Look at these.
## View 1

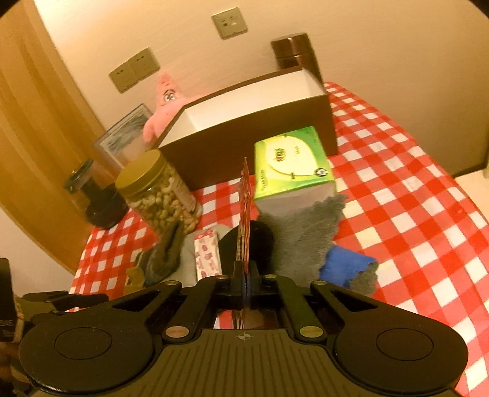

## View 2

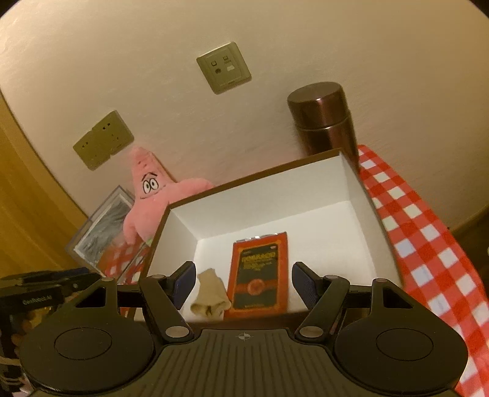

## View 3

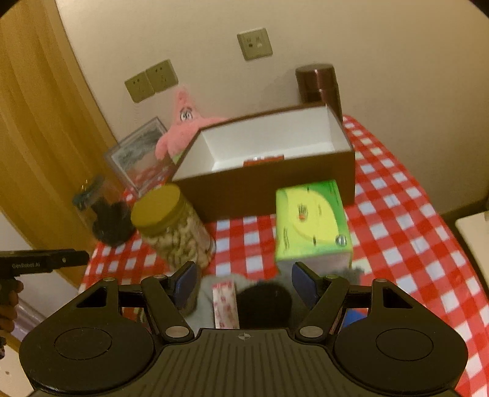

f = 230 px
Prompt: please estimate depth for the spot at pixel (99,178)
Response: 17.8 inches

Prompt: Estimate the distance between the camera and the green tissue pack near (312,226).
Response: 11.2 inches

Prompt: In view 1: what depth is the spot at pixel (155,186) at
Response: 12.8 inches

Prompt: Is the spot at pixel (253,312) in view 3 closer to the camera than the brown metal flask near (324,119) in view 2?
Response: Yes

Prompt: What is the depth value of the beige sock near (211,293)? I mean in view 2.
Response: 14.7 inches

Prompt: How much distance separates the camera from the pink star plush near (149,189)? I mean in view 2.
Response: 18.6 inches

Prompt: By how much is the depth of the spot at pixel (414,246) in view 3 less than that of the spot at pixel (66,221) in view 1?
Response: 7.1 inches

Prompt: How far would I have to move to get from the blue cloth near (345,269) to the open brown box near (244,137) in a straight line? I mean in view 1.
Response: 10.3 inches

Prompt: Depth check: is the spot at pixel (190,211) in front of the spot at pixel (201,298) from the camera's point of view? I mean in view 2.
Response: No

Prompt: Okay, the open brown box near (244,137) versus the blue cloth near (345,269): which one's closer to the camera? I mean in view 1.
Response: The blue cloth

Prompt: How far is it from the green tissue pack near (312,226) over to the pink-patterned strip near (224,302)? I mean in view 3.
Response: 5.8 inches

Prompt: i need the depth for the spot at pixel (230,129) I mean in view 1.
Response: 14.2 inches

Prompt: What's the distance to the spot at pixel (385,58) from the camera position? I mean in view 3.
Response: 20.3 inches

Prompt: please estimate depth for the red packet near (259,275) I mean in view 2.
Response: 14.8 inches

